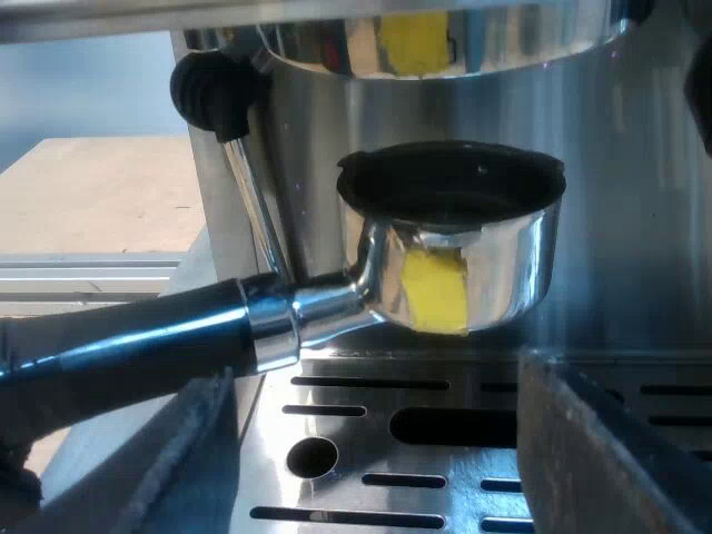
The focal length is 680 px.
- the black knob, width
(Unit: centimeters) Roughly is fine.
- Just about 3cm.
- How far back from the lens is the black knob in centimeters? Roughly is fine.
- About 23cm from the camera.
